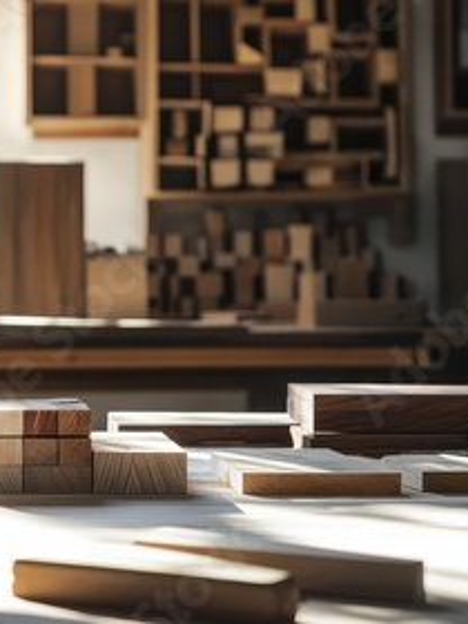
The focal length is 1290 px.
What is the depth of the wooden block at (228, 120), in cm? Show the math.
Edge pixels: (212, 119), (244, 119)
True span ≈ 17.1 cm
Span in the image = 244 - 212 = 32 px
Depth = focal length × true span / span in the image = 1290 × 17.1 / 32 = 689.3 cm
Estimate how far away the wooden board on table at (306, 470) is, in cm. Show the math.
Edge pixels: (215, 473), (400, 473)
True span ≈ 29.5 cm
Span in the image = 400 - 215 = 185 px
Depth = focal length × true span / span in the image = 1290 × 29.5 / 185 = 205.7 cm
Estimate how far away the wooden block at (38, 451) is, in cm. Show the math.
Edge pixels: (22, 451), (59, 451)
True span ≈ 5.8 cm
Span in the image = 59 - 22 = 37 px
Depth = focal length × true span / span in the image = 1290 × 5.8 / 37 = 202.2 cm
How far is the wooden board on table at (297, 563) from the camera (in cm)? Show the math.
Edge pixels: (135, 543), (423, 583)
True span ≈ 31.9 cm
Span in the image = √((423 - 135)² + (583 - 543)²) = 291 px
Depth = focal length × true span / span in the image = 1290 × 31.9 / 291 = 141.4 cm
